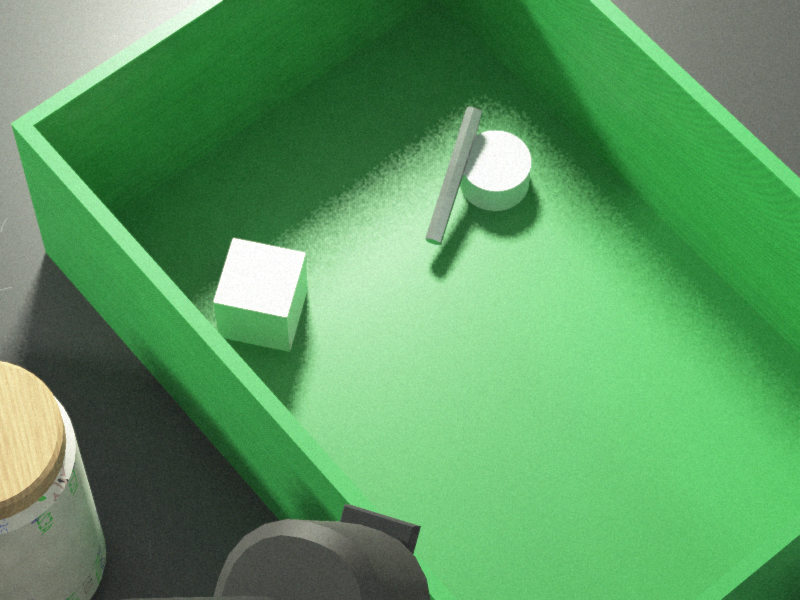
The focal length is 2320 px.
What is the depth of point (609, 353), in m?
1.15
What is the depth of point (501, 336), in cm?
115.4
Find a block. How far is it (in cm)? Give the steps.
Location: (261, 294)
Opposite edges: (250, 343), (270, 246)
Size in the image = sqrt((270 - 250)**2 + (343 - 246)**2) = 99 px
Physical size ~ 5.0 cm
Distance = focal length * physical size / size in the image = 2320 * 5.0 / 99 = 117.2 cm
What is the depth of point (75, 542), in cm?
102.8
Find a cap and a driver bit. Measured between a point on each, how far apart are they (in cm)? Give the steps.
Cap: at (496, 171), depth ~ 117.6 cm
Driver bit: at (453, 176), depth ~ 116.8 cm
Offset in the image plane ~ 2.2 cm
Depth offset = 117.6 - 116.8 = 0.8 cm
Total distance = sqrt(offset in the image plane**2 + depth offset**2) = sqrt(2.2**2 + 0.8**2) = 2.3 cm
